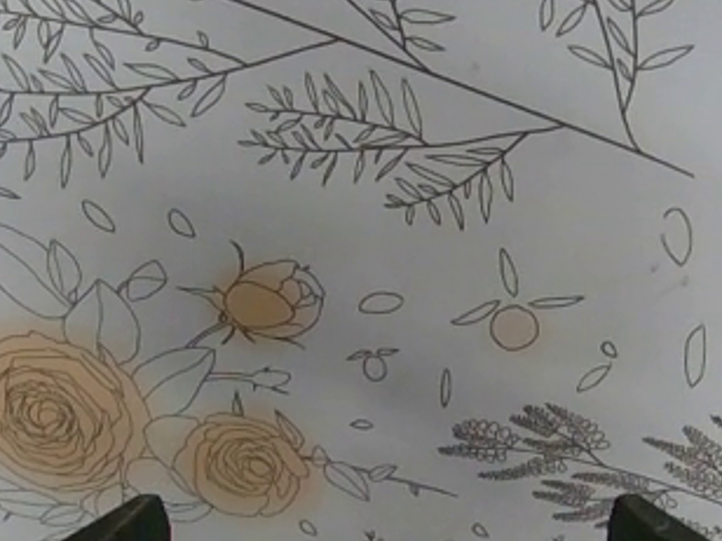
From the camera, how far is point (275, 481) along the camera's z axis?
0.634 feet

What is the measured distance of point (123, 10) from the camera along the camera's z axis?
160mm

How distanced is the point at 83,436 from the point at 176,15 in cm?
8.9

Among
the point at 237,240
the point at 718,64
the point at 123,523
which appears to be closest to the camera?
the point at 123,523

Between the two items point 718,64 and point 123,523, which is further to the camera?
point 718,64

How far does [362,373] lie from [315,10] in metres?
0.067

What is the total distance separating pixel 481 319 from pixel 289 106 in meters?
0.052

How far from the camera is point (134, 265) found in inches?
6.99

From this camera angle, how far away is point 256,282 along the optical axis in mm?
176

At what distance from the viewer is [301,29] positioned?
15.8cm

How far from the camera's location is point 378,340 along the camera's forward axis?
17.8 centimetres

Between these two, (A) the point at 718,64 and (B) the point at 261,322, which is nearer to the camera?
(A) the point at 718,64

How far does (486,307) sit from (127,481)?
87 millimetres

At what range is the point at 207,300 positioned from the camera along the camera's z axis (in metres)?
0.179

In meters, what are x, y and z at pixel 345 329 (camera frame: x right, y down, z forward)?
(-0.003, 0.012, 0.178)

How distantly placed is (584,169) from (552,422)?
0.051 metres

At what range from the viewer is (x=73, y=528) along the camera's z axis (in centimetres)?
20.4

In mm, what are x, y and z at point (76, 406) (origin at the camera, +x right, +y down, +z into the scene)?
(-59, 28, 191)

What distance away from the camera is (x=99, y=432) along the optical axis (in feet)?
0.634

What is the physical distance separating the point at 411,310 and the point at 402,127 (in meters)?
0.034

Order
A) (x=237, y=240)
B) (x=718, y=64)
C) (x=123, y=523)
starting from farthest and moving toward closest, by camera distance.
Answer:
(x=237, y=240)
(x=718, y=64)
(x=123, y=523)

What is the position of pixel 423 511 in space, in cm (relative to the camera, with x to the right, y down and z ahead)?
(1.3, 5.2, 19.2)

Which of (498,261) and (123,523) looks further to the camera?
(498,261)
